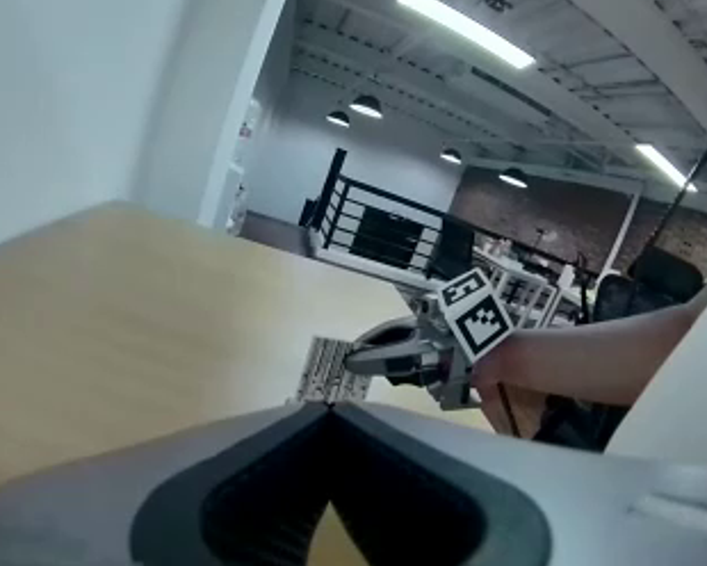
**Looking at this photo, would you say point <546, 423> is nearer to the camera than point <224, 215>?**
yes

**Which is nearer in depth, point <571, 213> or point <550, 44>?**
point <550, 44>

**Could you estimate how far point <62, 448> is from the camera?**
0.28 m

